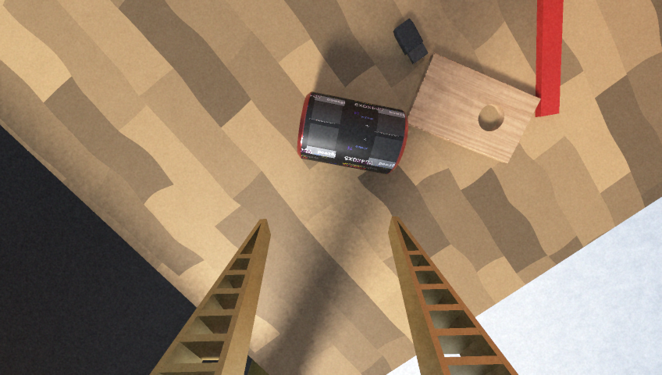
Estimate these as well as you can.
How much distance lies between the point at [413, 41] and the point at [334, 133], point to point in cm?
16 centimeters

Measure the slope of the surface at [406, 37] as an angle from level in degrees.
2°

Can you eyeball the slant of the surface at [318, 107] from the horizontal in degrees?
31°

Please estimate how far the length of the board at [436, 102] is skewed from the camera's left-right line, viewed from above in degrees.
20°

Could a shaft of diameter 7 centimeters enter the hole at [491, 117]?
no

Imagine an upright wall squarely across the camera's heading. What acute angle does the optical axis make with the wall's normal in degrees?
78°

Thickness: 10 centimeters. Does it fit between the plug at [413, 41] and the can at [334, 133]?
no

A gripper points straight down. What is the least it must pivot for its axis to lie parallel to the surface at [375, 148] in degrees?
75°

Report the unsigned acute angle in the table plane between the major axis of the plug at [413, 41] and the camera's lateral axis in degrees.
56°

